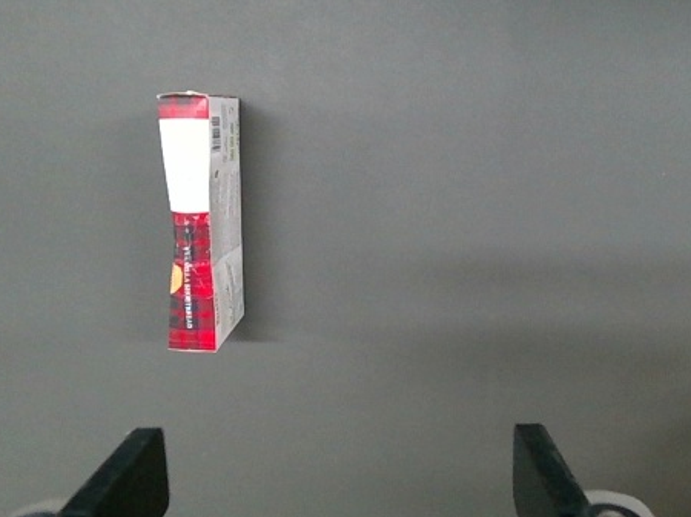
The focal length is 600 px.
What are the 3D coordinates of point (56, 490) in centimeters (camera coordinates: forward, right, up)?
(65.8, -30.8, -24.7)

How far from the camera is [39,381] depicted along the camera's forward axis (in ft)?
1.994

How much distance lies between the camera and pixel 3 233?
57.2cm

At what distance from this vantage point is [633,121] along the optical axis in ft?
1.692

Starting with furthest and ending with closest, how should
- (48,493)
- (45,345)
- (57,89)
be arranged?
(48,493) > (45,345) > (57,89)

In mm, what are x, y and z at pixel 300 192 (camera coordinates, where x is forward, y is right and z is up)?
(549, -41, 61)

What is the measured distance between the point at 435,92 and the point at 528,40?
92 millimetres

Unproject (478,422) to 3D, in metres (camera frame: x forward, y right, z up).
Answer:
(0.596, 0.134, -0.165)

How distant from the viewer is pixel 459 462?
0.607 m

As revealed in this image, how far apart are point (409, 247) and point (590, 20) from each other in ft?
0.837

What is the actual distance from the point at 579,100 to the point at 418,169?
0.155m

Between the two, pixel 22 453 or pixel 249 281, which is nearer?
pixel 249 281

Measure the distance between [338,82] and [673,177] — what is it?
1.040 feet

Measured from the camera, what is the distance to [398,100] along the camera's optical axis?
1.718 ft

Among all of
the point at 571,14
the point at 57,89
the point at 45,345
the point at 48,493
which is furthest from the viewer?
the point at 48,493

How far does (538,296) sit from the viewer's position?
0.561m

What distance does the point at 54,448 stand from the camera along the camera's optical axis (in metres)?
0.626

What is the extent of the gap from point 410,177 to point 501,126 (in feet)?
0.305

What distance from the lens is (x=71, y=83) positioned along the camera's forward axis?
53.4 cm

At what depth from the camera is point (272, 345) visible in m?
0.587

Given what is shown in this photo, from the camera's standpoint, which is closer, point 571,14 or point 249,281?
point 571,14

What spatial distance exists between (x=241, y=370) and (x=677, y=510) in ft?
1.582

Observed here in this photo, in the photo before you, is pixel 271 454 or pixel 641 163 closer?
pixel 641 163
